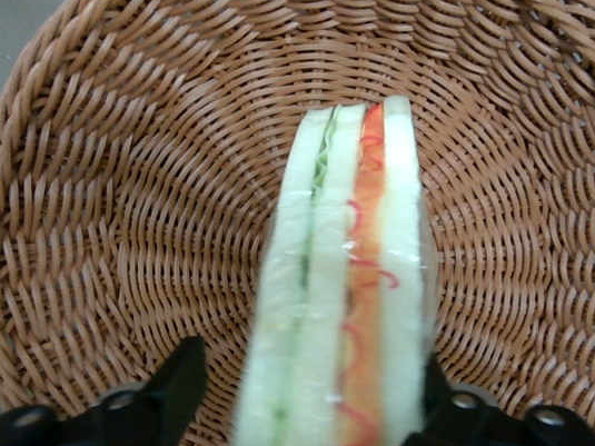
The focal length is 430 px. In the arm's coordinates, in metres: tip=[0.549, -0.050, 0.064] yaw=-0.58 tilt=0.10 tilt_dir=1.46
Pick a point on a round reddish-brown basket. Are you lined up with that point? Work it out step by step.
Round reddish-brown basket: at (151, 107)
Going straight down, the gripper lands at: (309, 351)
Error right in the picture ≈ -0.080 m
Error up in the picture ≈ 0.100 m
Picture right, in the arm's axes = (cos(yaw), sin(yaw)) = (cos(-0.58), sin(-0.58)) = (0.836, -0.548)
Picture up, in the arm's axes = (-sin(yaw), cos(yaw)) = (0.548, 0.836)
Move = error right × picture right + error up × picture up = -0.080 × (0.836, -0.548) + 0.100 × (0.548, 0.836) = (-0.012, 0.127) m
Target = tip + move = (0.549, -0.050) + (-0.012, 0.127) = (0.537, 0.077) m
Distance to move = √((-0.012)² + 0.127²) = 0.128 m
Lined up (within 0.02 m)? 0.128 ≥ 0.02, so no
